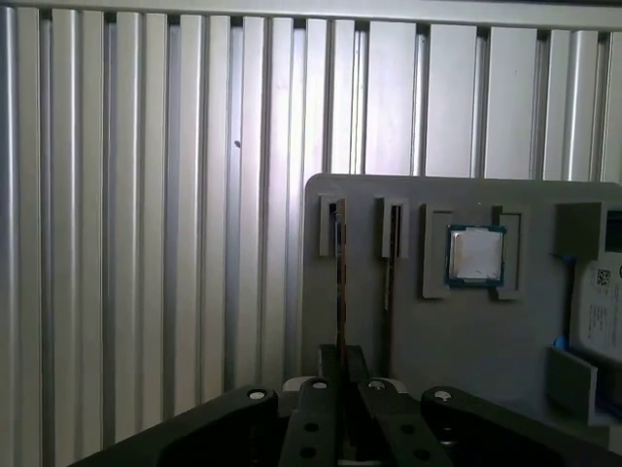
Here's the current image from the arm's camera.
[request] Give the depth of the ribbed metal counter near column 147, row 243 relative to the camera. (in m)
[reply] 0.247 m
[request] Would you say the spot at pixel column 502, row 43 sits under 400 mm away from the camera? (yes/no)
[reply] Yes
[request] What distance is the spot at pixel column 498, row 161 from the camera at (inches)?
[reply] 9.8 in
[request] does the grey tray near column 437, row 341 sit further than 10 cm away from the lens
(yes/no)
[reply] Yes
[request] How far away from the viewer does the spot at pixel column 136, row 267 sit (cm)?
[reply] 24.8 cm
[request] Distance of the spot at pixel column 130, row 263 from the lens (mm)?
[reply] 248 mm
